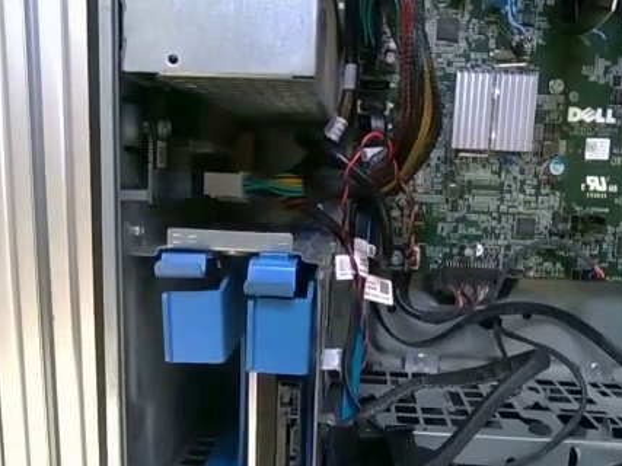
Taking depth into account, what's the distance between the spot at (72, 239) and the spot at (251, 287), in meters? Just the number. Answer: 0.219
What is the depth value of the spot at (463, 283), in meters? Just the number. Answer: 0.325
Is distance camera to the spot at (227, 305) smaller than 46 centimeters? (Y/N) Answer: Y.
